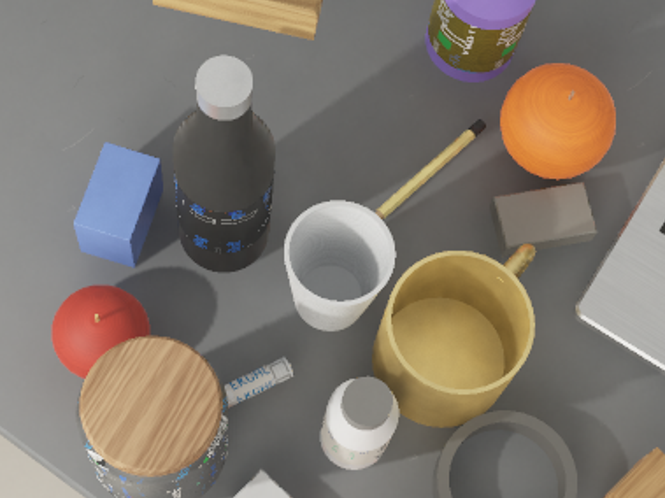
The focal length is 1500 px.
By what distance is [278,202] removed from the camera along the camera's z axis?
3.368ft

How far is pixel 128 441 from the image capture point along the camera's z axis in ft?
2.77

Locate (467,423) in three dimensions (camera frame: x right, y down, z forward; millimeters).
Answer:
(87, 112, 960)

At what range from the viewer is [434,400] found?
92.0 centimetres

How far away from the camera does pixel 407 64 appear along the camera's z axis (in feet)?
3.50

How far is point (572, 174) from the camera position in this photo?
1.01 meters

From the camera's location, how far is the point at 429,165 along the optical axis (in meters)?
1.03

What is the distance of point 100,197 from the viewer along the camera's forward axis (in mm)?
961

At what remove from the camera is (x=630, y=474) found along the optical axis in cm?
93.7

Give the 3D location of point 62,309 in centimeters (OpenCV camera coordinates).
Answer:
(-16.8, 3.8, 94.4)

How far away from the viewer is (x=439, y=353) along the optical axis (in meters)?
0.99
